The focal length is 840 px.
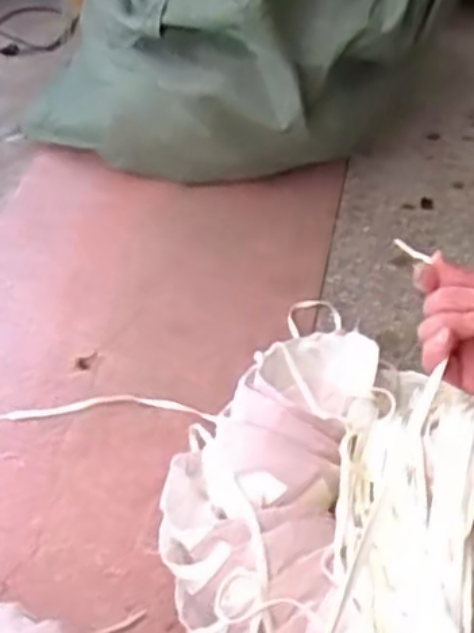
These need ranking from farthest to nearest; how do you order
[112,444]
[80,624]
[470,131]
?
[470,131] > [112,444] > [80,624]

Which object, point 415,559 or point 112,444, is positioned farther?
point 112,444

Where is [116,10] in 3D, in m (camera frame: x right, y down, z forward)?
(-0.172, -0.438, 1.199)

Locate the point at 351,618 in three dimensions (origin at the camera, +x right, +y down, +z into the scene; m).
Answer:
(0.096, 0.250, 0.704)

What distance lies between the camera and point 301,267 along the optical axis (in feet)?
4.12

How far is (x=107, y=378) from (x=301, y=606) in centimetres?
45.4

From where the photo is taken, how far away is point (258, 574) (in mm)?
772

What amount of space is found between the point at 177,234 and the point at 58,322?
0.733 feet

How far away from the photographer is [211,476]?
0.92m

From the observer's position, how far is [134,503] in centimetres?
98.1

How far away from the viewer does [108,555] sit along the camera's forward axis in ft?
3.06

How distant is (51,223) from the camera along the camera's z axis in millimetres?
1305

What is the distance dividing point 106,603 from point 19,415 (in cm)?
27.4

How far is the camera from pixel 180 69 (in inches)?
45.27

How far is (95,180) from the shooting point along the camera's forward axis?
1.36m

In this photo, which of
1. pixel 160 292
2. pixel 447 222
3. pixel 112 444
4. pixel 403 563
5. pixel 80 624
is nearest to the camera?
pixel 403 563

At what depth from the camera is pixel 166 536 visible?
2.744ft

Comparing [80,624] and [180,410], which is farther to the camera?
[180,410]

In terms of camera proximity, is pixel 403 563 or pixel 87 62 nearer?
pixel 403 563

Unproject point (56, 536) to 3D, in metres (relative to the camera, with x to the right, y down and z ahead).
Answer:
(-0.198, 0.241, 0.952)

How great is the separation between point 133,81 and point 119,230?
0.723 ft

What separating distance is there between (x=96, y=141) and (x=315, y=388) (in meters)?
0.59

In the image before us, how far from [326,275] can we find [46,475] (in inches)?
19.62
